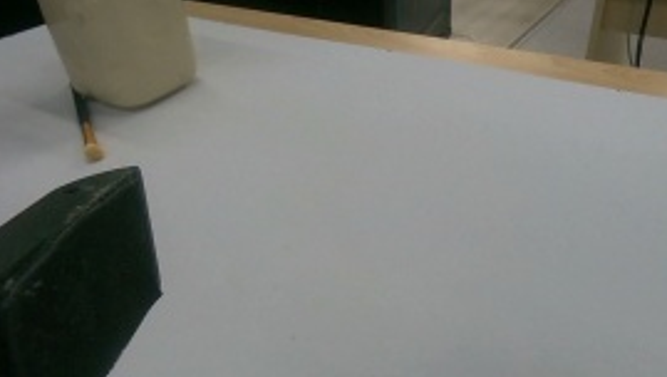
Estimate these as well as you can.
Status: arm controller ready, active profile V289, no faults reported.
Is the cup at column 112, row 18 or the surface at column 593, row 197 the nearer one?
surface at column 593, row 197

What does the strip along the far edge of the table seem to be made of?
Light-coloured wood

how far between the cup at column 112, row 18 and the surface at column 318, row 336
Give it in centimeters. No need to be exact.
28

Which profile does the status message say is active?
V289

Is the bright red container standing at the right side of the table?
No, it's cream and at the upper left.

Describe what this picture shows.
A pale tabletop with a wooden edge holds a cream container and a small dark brush-like item, with a dark gripper part at the lower left.

